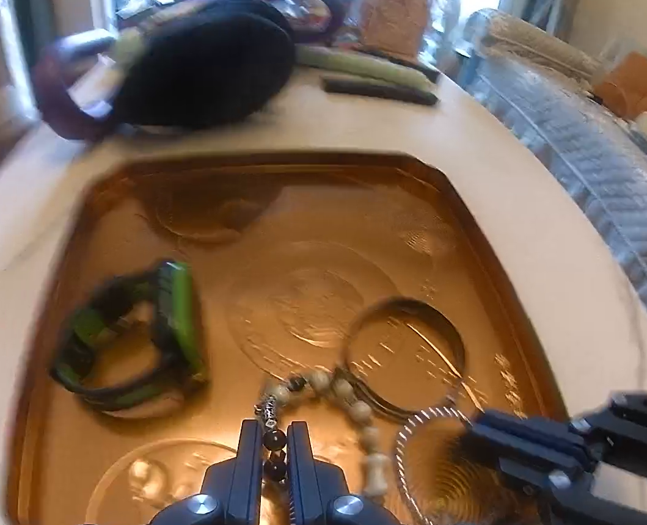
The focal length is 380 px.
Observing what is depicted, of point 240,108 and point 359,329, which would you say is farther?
point 240,108

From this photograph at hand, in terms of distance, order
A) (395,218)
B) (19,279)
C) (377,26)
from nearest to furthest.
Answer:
(19,279) < (395,218) < (377,26)

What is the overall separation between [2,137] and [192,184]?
1.579 m

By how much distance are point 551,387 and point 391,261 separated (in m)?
0.114

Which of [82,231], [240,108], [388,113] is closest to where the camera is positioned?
[82,231]

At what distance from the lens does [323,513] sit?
0.230 ft

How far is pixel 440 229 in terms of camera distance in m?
0.248

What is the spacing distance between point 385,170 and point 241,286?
0.153 m

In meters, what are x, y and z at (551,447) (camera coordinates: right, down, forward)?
(0.090, 0.064, 0.112)

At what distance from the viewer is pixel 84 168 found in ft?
0.824

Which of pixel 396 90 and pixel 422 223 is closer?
pixel 422 223

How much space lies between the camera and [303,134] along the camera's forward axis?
318 millimetres

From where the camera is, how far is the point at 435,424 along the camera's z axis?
15.0 cm

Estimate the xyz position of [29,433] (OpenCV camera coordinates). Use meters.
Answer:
(-0.120, 0.065, 0.106)

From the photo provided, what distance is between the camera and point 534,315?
0.212m

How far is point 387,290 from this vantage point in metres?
0.201

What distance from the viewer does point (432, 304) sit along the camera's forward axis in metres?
0.200

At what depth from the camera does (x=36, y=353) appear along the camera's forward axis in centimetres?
13.1

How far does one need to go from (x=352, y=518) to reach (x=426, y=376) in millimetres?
110

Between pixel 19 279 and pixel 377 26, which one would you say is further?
pixel 377 26

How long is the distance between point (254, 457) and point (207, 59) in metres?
0.257

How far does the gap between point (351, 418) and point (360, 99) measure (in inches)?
14.51

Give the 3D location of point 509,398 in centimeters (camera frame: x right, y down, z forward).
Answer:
(9.7, 6.3, 16.6)
